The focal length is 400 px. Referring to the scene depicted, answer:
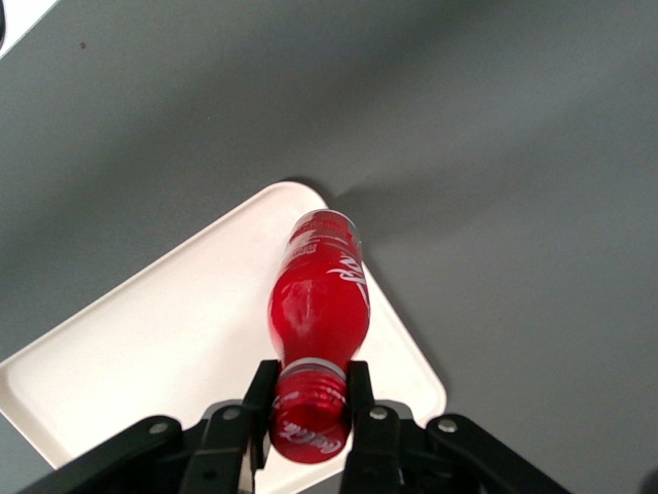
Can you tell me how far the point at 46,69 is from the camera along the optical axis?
0.303m

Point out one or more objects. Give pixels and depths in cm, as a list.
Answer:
- bottle (318, 309): 16.4 cm

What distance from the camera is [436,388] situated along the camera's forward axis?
36.1cm

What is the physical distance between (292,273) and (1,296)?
1.062 ft

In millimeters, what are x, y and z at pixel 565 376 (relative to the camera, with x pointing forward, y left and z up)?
(360, -213, -118)

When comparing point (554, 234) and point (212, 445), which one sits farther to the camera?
point (554, 234)

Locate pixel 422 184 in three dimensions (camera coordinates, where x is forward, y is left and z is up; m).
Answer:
(0.319, -0.071, 0.051)

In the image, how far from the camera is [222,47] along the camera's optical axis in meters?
0.297

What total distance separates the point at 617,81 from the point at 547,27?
0.069m

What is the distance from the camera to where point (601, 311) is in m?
0.344

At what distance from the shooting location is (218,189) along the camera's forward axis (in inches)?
12.73

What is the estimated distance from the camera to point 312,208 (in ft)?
1.062

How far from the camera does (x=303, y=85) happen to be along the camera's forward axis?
0.993 ft

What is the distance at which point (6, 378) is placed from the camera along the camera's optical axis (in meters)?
0.369

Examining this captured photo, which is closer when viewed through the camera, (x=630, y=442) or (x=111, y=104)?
(x=111, y=104)

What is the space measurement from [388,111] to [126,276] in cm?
26.0

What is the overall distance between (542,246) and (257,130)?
25.3 cm
